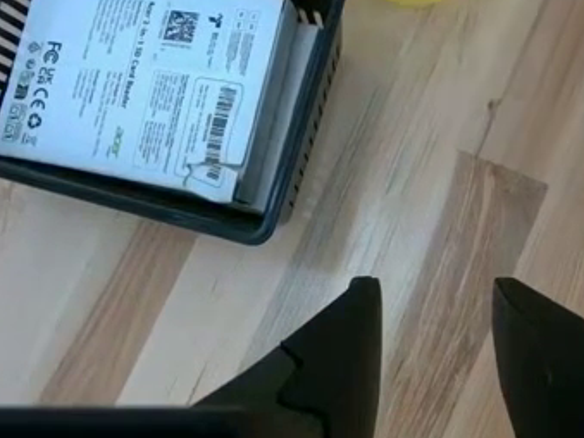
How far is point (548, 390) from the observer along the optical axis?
7.2 cm

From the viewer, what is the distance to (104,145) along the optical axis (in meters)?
0.24

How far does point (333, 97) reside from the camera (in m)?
0.25

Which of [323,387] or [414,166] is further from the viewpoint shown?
[414,166]

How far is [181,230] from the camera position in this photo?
262 millimetres

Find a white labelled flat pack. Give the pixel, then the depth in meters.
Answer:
(154,64), 0.237 meters

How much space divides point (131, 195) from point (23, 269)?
0.10 m

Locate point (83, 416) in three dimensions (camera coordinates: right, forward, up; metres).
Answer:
(-0.013, 0.039, -0.013)

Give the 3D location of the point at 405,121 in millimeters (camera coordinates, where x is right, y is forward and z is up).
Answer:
(50, 240, 43)

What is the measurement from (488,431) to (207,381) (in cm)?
11.7

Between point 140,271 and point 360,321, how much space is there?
19.6 centimetres

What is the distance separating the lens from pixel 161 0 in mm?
240

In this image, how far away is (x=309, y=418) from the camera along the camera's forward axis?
0.06m

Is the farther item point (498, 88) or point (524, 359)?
point (498, 88)

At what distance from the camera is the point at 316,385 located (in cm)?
6.6

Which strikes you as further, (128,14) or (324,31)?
(128,14)

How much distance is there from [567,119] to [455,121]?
47 millimetres

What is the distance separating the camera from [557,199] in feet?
0.70
